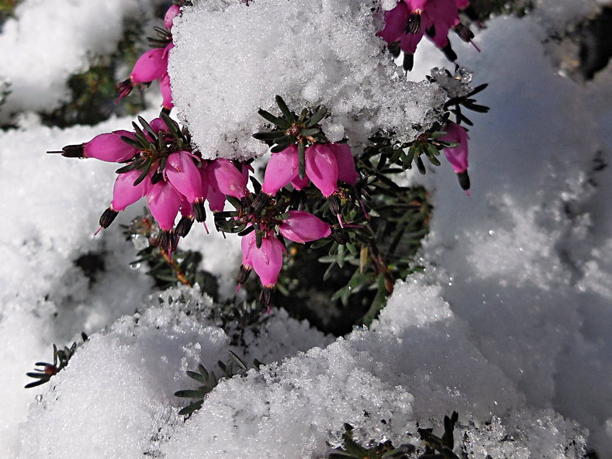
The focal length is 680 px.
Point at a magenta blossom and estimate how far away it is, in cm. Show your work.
Location: (149, 73)
Opposite edges: (117, 99), (171, 47)
Apparent span = sqrt((171 - 117)**2 + (99 - 47)**2) = 75 px
Physical span ~ 1.1 cm
Depth = focal length * physical span / apparent span = 680 * 1.1 / 75 = 10.0 cm
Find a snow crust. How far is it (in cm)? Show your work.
Location: (292, 66)
Opposite edges: (171, 64), (442, 92)
Apparent span = sqrt((442 - 171)**2 + (92 - 64)**2) = 272 px
Physical span ~ 3.8 cm
Depth = focal length * physical span / apparent span = 680 * 3.8 / 272 = 9.5 cm
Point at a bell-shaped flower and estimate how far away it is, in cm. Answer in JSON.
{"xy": [441, 15], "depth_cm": 9.8}
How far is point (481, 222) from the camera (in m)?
0.133
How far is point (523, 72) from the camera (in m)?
0.145
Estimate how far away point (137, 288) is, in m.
0.144
